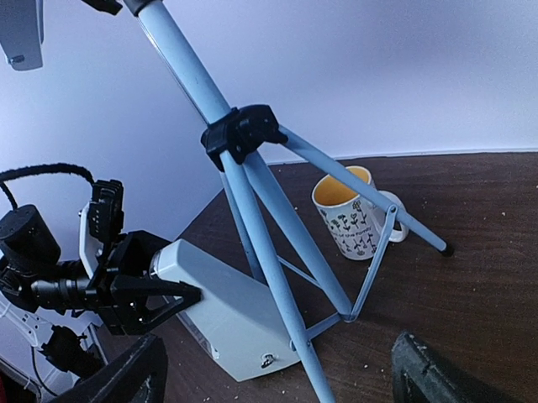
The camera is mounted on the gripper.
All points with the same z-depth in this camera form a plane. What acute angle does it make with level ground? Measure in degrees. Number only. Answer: 62
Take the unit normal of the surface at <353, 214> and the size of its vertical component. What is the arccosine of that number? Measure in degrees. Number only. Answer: 90
